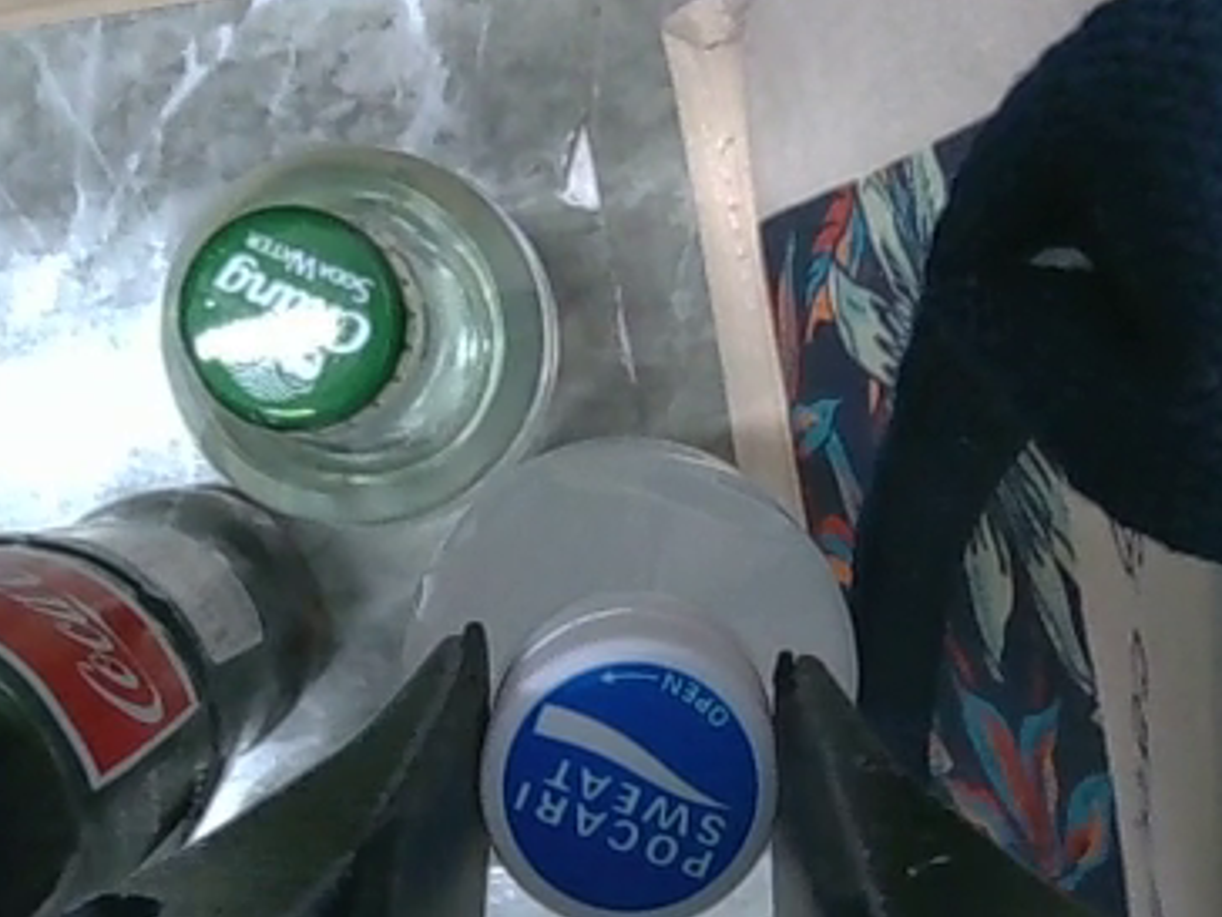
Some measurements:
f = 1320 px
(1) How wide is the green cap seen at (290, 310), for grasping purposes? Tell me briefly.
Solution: Just about 2.6 centimeters.
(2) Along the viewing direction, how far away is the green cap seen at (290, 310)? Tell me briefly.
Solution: Roughly 15.6 centimeters from the viewpoint.
